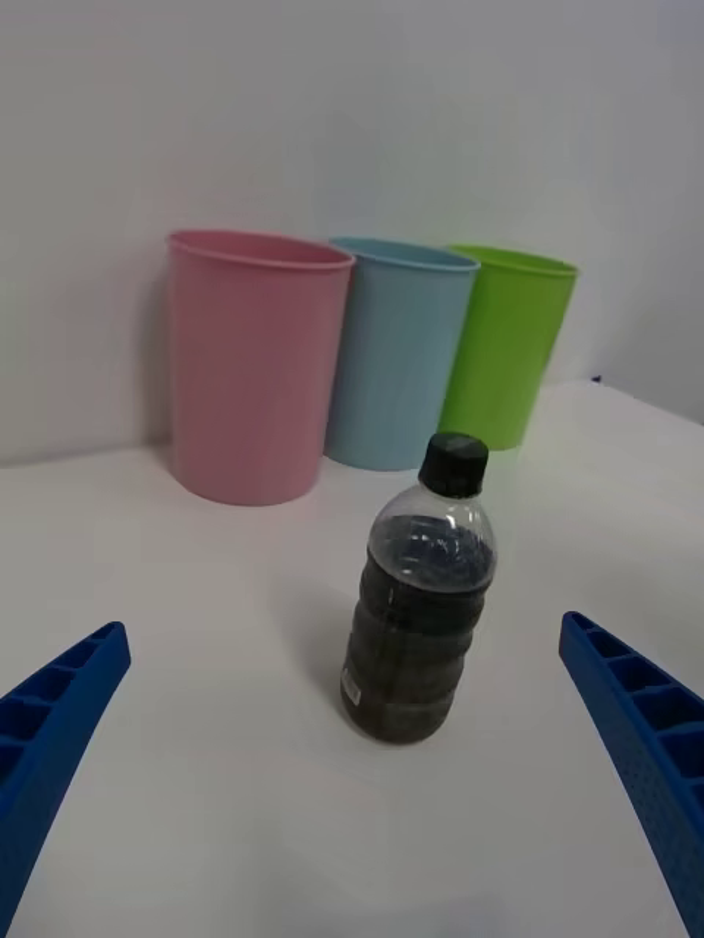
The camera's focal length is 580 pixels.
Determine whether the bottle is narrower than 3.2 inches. Yes
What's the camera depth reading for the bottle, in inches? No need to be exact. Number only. 11
